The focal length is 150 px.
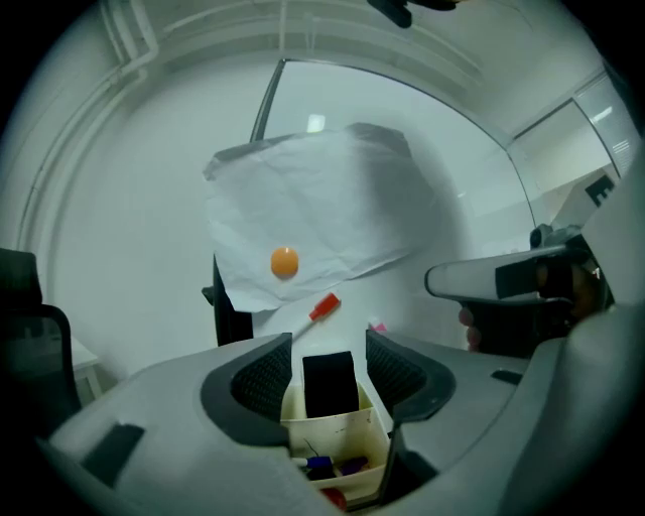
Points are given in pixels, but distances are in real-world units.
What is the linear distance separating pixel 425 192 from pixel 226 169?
0.910 feet

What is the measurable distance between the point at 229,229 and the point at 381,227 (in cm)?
18.0

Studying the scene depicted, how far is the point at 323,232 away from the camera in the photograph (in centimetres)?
17.4

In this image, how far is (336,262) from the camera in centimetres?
17.3

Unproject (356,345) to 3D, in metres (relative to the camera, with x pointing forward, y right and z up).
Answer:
(0.164, 0.035, -0.103)

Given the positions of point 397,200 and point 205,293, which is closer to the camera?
point 205,293

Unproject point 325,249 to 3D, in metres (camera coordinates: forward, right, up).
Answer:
(0.172, -0.002, 0.010)

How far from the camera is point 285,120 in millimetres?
190

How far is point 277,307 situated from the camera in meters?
0.156

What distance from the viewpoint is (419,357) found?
49mm

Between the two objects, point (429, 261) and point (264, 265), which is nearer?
point (264, 265)

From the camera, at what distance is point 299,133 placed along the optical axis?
0.584 feet

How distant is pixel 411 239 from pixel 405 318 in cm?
10.3

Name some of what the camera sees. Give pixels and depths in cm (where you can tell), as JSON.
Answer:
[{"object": "black eraser", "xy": [331, 386]}, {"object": "orange magnet", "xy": [284, 261], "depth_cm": 15.9}, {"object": "cream whiteboard box", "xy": [339, 431]}]

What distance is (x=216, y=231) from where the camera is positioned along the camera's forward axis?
147 millimetres

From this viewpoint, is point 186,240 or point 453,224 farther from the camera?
point 453,224

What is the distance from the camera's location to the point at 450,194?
0.709ft

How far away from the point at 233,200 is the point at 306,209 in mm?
90
